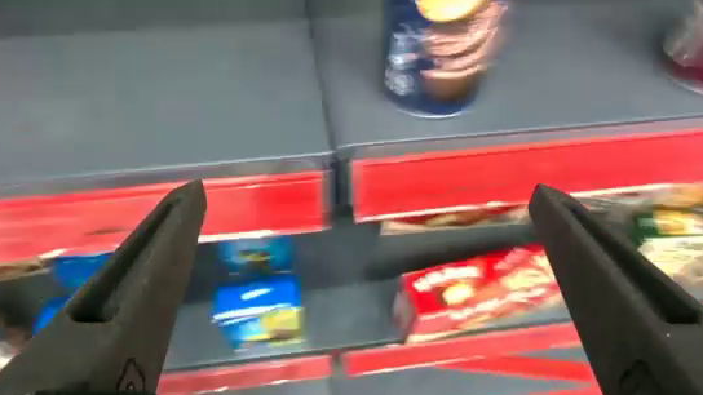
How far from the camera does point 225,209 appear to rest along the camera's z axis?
0.260m

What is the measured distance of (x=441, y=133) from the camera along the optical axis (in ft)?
0.883

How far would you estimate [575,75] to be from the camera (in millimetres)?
305

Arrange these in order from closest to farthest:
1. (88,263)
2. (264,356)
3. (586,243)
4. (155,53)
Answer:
(586,243)
(155,53)
(88,263)
(264,356)

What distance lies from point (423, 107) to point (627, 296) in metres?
0.200

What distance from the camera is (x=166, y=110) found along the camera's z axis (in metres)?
0.274

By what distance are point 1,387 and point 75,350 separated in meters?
0.010

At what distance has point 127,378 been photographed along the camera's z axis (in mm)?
75

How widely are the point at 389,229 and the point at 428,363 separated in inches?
8.44

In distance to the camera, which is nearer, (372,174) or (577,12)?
(372,174)

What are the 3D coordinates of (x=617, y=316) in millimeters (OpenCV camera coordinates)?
(54, 25, 87)

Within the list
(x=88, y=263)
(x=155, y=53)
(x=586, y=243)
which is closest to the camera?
(x=586, y=243)

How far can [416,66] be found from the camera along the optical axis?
0.249 metres

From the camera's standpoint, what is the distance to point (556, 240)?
0.371 feet

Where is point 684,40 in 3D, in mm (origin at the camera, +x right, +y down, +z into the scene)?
(222, -105, 290)

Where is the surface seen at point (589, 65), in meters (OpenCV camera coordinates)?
(0.172, -0.096, 0.311)

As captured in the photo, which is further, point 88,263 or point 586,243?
point 88,263

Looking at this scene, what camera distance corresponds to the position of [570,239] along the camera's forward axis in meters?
0.105

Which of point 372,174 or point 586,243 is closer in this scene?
point 586,243

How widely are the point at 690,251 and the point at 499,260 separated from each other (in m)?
0.253

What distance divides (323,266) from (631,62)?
484 mm

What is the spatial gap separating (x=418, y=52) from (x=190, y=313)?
1.712 ft

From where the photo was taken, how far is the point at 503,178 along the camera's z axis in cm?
27.5
